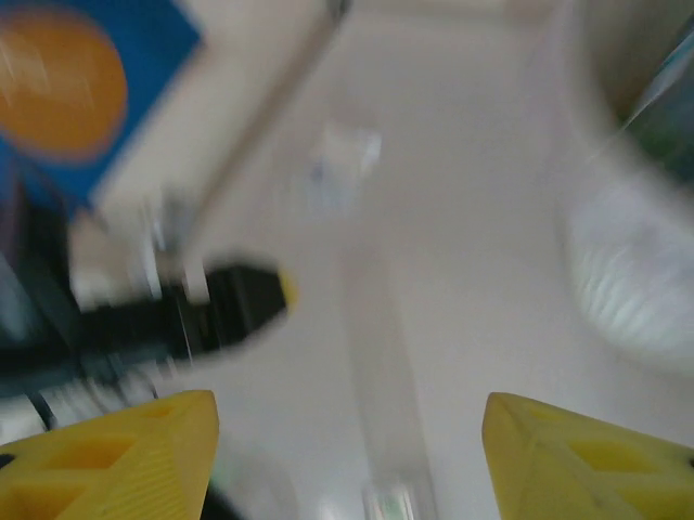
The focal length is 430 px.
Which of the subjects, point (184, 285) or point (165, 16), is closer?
point (184, 285)

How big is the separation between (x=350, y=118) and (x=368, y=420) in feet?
1.37

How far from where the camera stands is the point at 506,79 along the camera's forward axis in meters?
0.55

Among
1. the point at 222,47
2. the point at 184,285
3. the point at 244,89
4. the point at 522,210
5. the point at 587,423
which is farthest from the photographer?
the point at 244,89

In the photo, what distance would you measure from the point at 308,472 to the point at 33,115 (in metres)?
0.51

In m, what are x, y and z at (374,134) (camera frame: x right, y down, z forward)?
(0.042, -0.176, 0.598)

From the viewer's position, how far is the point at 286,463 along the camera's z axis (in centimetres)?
48.2

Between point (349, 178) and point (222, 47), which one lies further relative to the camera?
point (222, 47)

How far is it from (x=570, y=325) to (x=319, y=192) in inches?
13.67

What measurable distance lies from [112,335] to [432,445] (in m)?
0.32

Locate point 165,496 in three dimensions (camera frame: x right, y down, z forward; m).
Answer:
(-0.030, 0.039, 0.070)

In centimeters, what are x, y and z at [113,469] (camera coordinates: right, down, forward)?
(-3.3, 3.0, 6.0)

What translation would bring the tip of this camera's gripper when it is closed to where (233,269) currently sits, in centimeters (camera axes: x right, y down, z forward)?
(-7.7, -2.7, 19.8)

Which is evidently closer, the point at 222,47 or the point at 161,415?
the point at 161,415

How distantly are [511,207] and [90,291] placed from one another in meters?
0.60

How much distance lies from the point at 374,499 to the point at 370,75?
565 mm

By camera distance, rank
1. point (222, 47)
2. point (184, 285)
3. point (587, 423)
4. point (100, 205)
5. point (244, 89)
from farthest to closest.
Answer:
point (244, 89), point (222, 47), point (100, 205), point (184, 285), point (587, 423)

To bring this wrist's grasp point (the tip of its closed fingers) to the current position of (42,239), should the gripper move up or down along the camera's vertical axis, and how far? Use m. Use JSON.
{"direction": "up", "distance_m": 0.044}

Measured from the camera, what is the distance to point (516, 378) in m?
0.42

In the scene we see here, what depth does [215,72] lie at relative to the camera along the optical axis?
2.114 feet

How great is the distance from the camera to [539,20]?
565mm

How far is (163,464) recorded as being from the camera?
6.9 cm

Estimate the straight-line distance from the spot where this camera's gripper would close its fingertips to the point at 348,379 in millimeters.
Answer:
408

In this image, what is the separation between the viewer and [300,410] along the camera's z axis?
49.8 cm

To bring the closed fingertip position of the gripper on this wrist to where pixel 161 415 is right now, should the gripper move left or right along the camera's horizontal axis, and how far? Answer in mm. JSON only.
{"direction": "left", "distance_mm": 36}

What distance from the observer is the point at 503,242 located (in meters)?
0.48

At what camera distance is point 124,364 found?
269 millimetres
